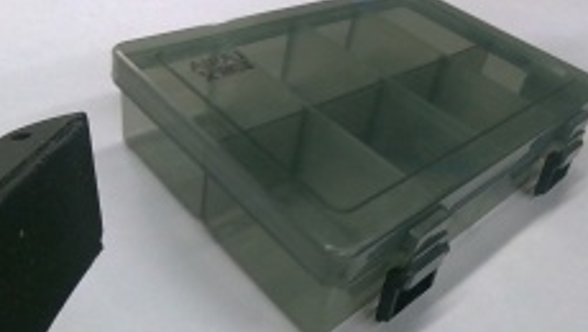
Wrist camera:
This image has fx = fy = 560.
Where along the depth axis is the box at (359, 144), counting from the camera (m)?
0.20 m.
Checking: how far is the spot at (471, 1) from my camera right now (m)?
0.46 m.
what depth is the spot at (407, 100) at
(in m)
0.23 m.
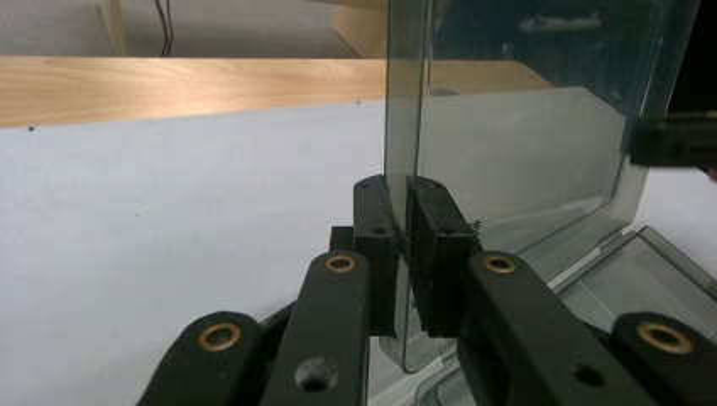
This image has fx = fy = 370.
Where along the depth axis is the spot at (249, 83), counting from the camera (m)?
0.30 m.
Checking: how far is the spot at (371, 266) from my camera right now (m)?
0.08 m.
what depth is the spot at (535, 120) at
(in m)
0.18 m.
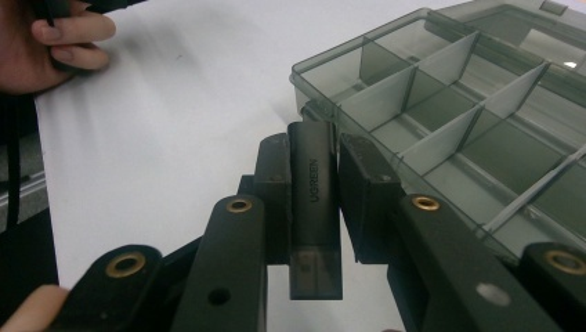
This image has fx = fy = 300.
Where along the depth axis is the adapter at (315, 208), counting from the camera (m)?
0.09 m.
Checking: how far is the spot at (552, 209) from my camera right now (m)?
0.16 m.
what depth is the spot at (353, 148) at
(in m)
0.09 m.
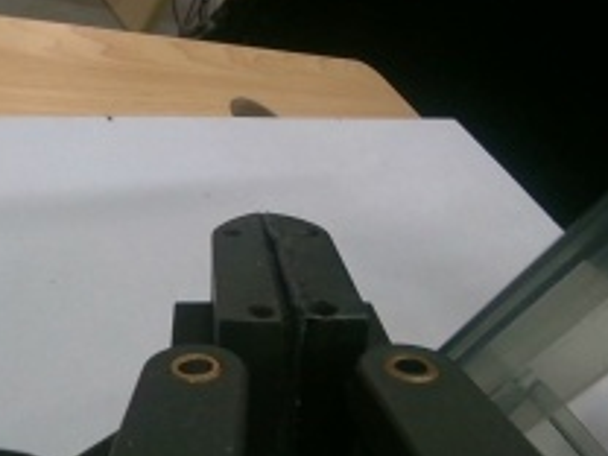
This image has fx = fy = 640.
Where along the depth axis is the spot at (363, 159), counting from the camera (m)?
0.42 m.
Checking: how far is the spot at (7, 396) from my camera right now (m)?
0.16 m.
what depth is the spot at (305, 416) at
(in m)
0.08 m.
